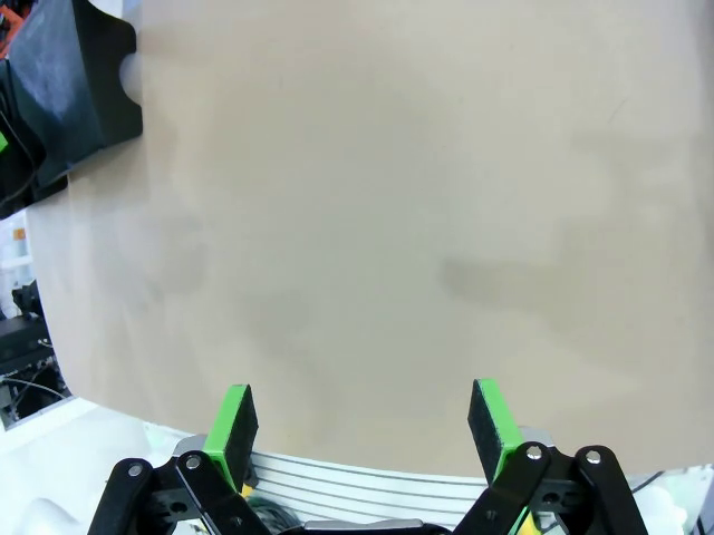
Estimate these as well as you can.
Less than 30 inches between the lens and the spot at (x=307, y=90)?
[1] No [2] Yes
[2]
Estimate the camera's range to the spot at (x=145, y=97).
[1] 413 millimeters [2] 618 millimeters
[1]
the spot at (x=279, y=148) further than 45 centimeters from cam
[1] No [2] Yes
[1]
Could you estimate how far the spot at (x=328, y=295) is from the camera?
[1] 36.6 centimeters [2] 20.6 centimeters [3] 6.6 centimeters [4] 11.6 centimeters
[1]
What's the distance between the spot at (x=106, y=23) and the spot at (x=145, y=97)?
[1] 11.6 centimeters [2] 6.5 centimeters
[1]
